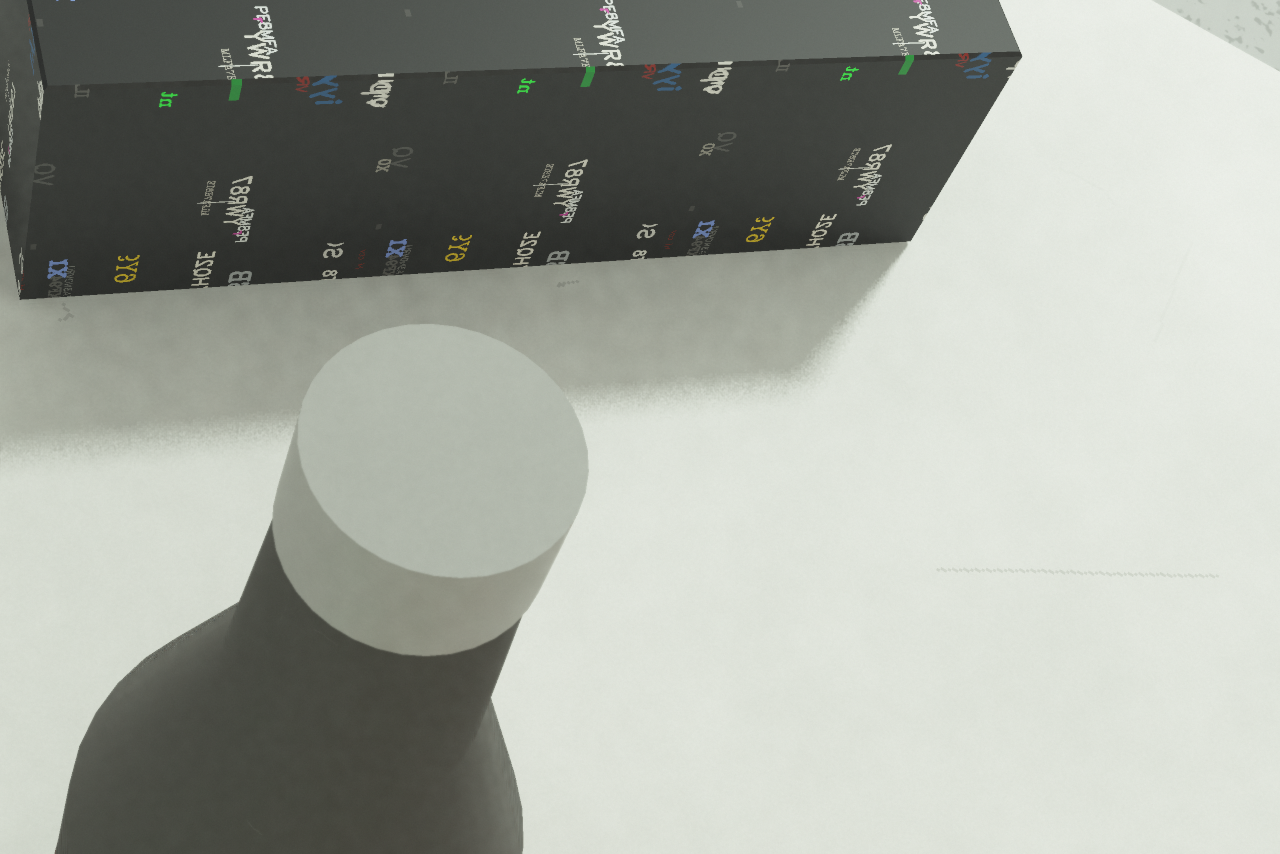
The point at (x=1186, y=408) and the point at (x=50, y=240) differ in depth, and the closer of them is the point at (x=50, y=240).
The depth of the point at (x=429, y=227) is 54 cm.
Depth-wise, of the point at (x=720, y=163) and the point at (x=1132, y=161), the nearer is the point at (x=720, y=163).
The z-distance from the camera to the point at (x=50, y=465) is 50 cm.
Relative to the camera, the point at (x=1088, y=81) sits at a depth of 64 cm.
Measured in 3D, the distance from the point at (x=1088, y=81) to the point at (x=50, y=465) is 29 cm.
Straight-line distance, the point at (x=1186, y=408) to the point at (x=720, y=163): 13 cm.
